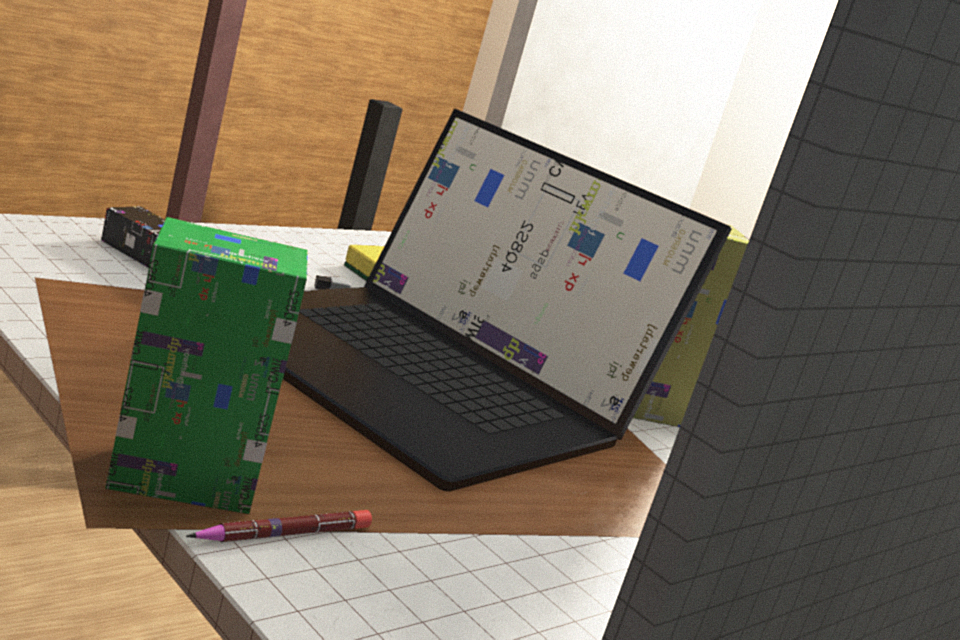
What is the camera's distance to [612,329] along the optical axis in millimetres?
1079

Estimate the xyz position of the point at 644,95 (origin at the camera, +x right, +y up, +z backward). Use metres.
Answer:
(0.395, 0.540, -2.751)

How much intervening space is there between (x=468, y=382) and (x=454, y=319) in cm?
12.4

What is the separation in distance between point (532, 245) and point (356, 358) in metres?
0.221

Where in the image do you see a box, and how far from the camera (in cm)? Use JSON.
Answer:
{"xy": [206, 366], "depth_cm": 72.9}

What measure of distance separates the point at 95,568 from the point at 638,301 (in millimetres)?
1511

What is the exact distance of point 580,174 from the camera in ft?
3.727

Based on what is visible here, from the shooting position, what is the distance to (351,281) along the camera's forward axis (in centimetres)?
129.7

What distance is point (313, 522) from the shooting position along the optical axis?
0.765 m

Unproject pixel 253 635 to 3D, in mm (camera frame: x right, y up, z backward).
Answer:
(-131, -182, -660)

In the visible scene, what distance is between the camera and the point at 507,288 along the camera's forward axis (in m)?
1.153

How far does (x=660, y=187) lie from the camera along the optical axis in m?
2.942

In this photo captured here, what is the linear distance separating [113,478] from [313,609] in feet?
0.545

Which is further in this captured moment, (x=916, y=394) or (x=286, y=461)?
(x=286, y=461)

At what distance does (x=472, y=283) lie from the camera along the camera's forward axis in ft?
3.861

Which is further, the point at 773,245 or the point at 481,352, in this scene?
the point at 481,352

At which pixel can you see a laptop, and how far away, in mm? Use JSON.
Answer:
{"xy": [505, 311], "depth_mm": 1148}

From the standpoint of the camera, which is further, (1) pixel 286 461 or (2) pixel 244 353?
(1) pixel 286 461

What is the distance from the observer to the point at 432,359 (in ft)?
3.612
